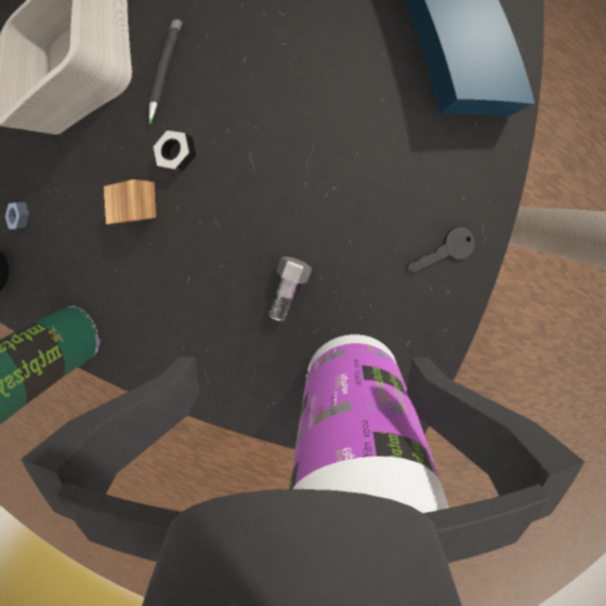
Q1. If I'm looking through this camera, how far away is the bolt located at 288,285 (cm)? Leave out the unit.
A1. 20.2

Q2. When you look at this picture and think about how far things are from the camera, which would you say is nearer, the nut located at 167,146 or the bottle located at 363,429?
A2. bottle

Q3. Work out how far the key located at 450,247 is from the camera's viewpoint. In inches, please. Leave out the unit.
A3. 7.7

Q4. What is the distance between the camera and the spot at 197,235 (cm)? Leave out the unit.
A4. 21.3

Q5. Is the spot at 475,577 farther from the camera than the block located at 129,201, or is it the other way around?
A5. spot at 475,577

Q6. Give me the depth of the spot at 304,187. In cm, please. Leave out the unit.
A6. 19.8

